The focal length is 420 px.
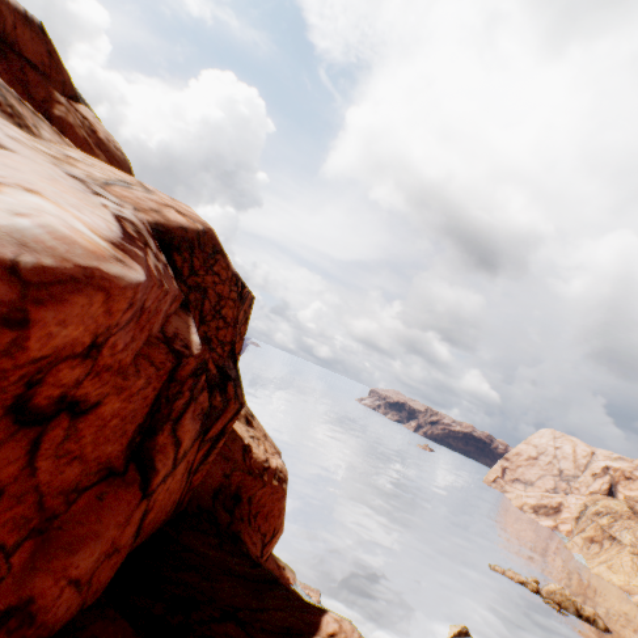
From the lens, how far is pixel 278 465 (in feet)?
64.8

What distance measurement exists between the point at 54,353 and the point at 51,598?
398cm

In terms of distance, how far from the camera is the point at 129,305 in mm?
6045

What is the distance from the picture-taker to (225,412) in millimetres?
11467

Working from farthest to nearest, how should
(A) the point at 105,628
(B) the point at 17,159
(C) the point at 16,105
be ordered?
(C) the point at 16,105
(B) the point at 17,159
(A) the point at 105,628

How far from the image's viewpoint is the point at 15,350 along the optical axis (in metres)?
4.40

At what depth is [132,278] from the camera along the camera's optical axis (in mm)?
5865

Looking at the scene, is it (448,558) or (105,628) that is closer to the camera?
(105,628)

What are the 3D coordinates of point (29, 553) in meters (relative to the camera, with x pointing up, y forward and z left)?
(-3.29, 6.08, 4.04)

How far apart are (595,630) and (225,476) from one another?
70323 millimetres

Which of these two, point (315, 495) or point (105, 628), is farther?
point (315, 495)

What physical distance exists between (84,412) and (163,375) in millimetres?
1854

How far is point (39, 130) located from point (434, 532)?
7809cm

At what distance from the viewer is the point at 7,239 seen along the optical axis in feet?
15.1

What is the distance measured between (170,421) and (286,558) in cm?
4210

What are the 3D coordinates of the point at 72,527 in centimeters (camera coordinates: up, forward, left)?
(-328, 679, 385)

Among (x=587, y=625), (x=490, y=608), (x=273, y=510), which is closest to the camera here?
(x=273, y=510)

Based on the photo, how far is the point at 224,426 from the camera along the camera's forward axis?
1216 cm

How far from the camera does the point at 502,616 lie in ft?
165

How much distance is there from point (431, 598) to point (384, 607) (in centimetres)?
918

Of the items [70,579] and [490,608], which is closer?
[70,579]

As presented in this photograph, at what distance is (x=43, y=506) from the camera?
637cm

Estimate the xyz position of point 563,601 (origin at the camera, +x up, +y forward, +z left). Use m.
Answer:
(-42.24, 60.27, -36.66)
